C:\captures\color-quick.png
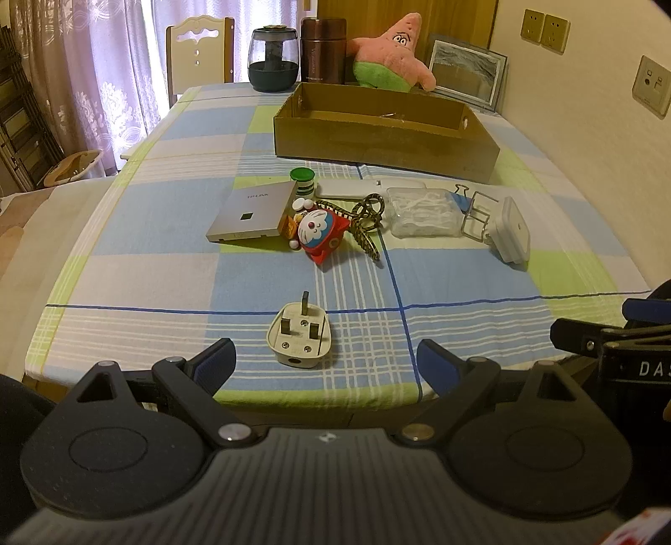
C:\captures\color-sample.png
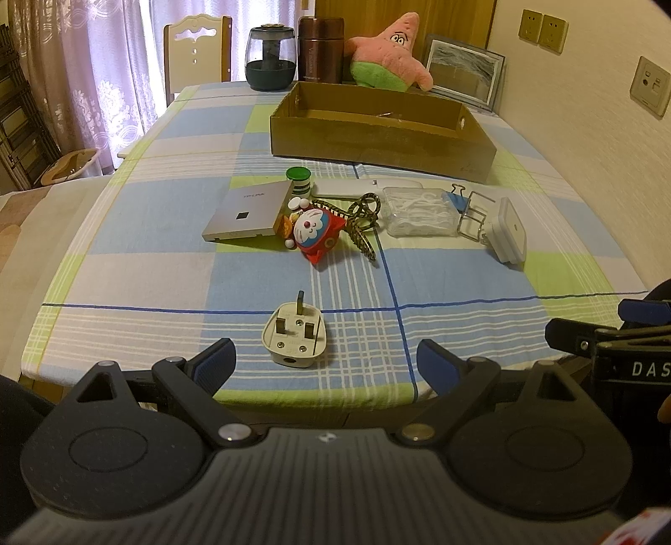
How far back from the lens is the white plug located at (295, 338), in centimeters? Around 23.2 centimeters.
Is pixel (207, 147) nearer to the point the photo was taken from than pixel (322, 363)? no
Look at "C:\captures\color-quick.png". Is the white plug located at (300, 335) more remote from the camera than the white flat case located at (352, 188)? no
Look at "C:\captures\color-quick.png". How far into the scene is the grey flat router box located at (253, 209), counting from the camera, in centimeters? About 32.6 centimeters from the camera.
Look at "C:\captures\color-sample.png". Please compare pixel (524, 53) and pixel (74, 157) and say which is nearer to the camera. Looks like pixel (524, 53).
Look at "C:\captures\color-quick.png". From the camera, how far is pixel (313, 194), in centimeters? Close to 38.3 centimeters.
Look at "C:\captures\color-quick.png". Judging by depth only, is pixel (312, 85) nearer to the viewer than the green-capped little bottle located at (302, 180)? no
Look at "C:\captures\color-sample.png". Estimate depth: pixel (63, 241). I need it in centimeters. Roughly 65.0 centimeters.
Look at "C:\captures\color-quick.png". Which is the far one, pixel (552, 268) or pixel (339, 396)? Pixel (552, 268) is more distant.
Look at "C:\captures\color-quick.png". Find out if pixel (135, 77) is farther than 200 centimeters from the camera no
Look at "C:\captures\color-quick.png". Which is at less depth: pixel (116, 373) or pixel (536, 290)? Pixel (116, 373) sits closer.
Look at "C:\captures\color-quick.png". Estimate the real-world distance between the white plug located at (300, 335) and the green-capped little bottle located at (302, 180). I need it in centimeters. It's about 19.6 centimeters.
